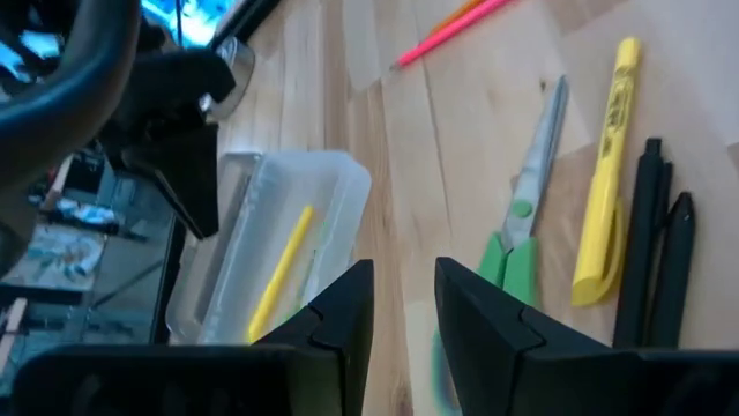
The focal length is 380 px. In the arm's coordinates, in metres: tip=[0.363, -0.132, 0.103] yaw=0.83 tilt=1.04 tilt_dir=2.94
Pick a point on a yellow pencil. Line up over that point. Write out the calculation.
Yellow pencil: at (270, 295)
Going straight down, the gripper lands at: (542, 329)
Gap right in the picture ≈ -0.222 m
Gap up in the picture ≈ 0.054 m
Picture right, in the arm's axes = (cos(yaw), sin(yaw)) = (cos(0.83), sin(0.83)) = (0.675, 0.738)
Picture up, in the arm's axes = (-sin(yaw), cos(yaw)) = (-0.738, 0.675)
Move = gap right × picture right + gap up × picture up = -0.222 × (0.675, 0.738) + 0.054 × (-0.738, 0.675) = (-0.190, -0.127) m
Target = tip + move = (0.363, -0.132) + (-0.190, -0.127) = (0.173, -0.259) m
Distance to move = √((-0.190)² + (-0.127)²) = 0.229 m
Already lined up (within 0.02 m)? 0.229 ≥ 0.02, so no
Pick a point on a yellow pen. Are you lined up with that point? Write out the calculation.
Yellow pen: at (602, 240)
Going straight down, the gripper lands at: (542, 329)
Gap right in the picture ≈ 0.038 m
Gap up in the picture ≈ 0.033 m
Picture right, in the arm's axes = (cos(yaw), sin(yaw)) = (cos(0.83), sin(0.83)) = (0.675, 0.738)
Picture up, in the arm's axes = (-sin(yaw), cos(yaw)) = (-0.738, 0.675)
Move = gap right × picture right + gap up × picture up = 0.038 × (0.675, 0.738) + 0.033 × (-0.738, 0.675) = (0.001, 0.050) m
Target = tip + move = (0.363, -0.132) + (0.001, 0.050) = (0.364, -0.082) m
Distance to move = √(0.001² + 0.050²) = 0.050 m
Lined up (within 0.02 m)? 0.050 ≥ 0.02, so no
